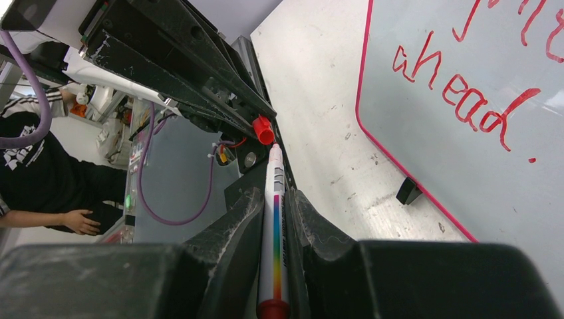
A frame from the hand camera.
Which one is more in the foreground, the marker located at (276, 226) or the surface at (415, 233)?
Options: the surface at (415, 233) | the marker located at (276, 226)
the marker located at (276, 226)
Camera-to-surface at (447, 46) range?
Options: 0.41 m | 0.22 m | 0.12 m | 0.76 m
0.22 m
Tell me if the surface at (328, 224) is beyond 0.15 m from the camera.
Options: Yes | No
No
Of the two, the surface at (511, 101) and the surface at (317, 193), which is closest to the camera?
Options: the surface at (511, 101) | the surface at (317, 193)
the surface at (511, 101)
